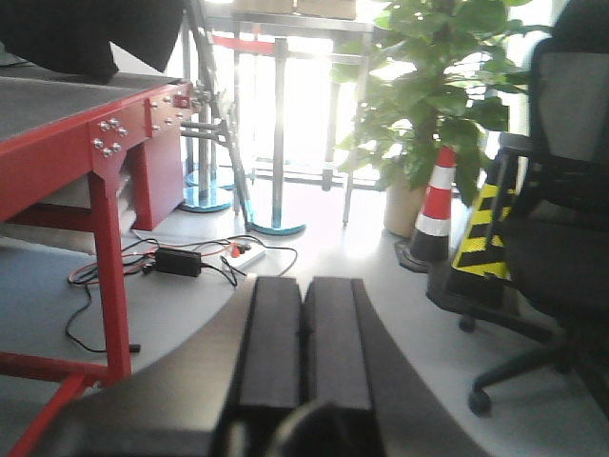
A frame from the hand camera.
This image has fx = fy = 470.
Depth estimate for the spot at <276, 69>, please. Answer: 6.5 feet.
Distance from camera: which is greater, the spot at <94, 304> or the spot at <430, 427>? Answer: The spot at <94, 304>.
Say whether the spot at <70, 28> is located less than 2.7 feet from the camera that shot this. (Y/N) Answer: N.
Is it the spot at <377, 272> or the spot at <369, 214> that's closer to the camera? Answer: The spot at <377, 272>.
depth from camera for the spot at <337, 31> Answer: 7.3 feet.
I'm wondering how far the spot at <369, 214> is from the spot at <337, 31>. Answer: 3.0 feet.
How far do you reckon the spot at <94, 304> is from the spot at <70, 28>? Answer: 2.9 feet.
